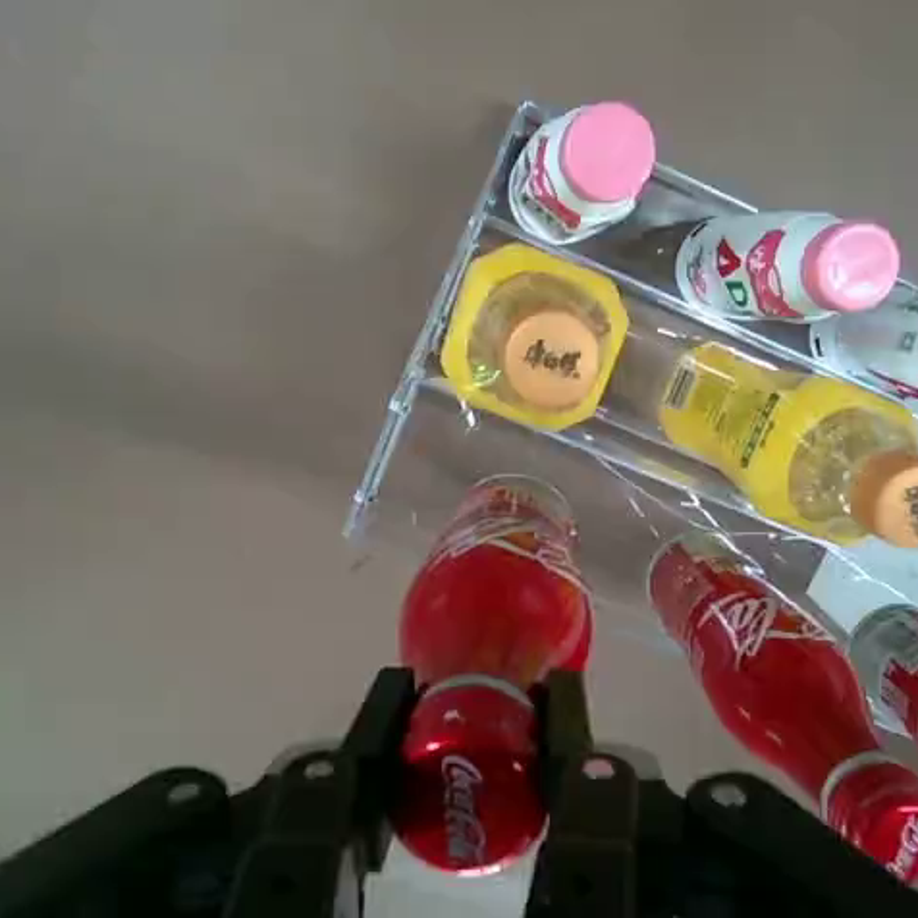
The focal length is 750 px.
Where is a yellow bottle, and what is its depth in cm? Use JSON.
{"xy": [824, 456], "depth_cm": 27.4}
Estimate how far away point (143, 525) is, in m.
0.543
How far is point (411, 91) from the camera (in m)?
0.483
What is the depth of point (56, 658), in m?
0.564
